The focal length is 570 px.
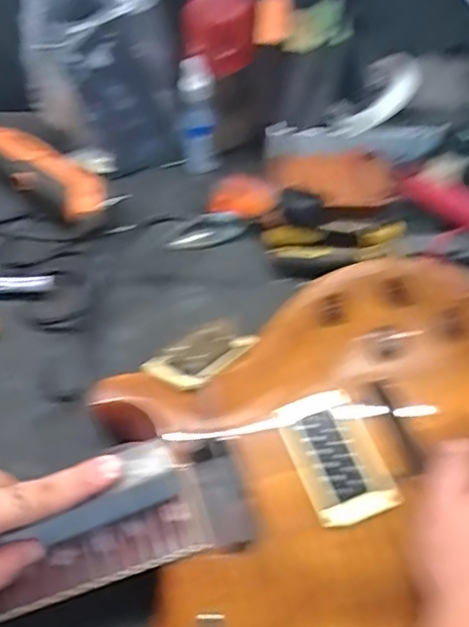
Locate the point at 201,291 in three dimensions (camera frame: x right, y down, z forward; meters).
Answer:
(-0.033, -0.022, 0.572)

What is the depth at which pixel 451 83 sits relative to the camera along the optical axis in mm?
593

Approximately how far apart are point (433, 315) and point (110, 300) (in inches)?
11.61

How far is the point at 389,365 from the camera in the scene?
0.477 metres

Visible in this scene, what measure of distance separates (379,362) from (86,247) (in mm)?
316

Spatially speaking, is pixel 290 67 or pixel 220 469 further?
pixel 290 67

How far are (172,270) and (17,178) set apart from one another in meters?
0.194

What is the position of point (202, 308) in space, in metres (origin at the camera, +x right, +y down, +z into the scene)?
(-0.032, -0.005, 0.568)

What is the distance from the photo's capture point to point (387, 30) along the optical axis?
0.617 m

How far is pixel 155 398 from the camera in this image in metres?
0.462

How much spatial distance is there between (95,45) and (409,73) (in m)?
0.318

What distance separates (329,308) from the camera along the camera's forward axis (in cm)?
49.7

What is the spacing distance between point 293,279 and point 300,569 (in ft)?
0.890

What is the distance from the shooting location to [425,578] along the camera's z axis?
1.234 feet

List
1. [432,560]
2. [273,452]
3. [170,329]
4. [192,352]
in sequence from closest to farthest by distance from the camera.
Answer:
[432,560] → [273,452] → [192,352] → [170,329]

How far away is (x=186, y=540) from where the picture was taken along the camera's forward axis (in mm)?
403

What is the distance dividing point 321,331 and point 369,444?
10.4 centimetres

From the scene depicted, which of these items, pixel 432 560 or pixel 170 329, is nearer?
pixel 432 560

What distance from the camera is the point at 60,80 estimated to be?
0.567 metres

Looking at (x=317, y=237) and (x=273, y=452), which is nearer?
(x=273, y=452)

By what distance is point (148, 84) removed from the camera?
2.001 ft

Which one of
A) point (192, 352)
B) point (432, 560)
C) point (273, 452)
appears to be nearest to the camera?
point (432, 560)

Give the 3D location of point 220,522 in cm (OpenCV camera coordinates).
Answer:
(-1.1, 15.8, 43.8)
